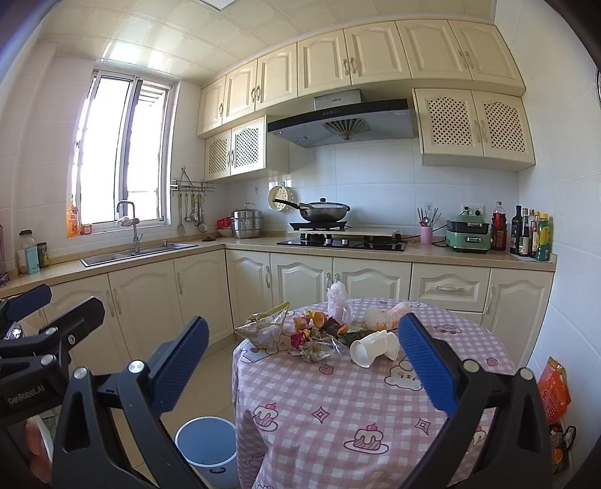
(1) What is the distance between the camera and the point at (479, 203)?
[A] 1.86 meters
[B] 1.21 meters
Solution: B
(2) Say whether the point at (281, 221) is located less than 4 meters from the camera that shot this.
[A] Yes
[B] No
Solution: A
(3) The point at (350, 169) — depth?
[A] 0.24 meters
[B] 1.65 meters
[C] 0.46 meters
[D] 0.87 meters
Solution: B
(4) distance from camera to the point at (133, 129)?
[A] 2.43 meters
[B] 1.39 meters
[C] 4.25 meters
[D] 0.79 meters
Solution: B
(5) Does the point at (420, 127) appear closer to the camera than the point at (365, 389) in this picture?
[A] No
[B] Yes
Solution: A
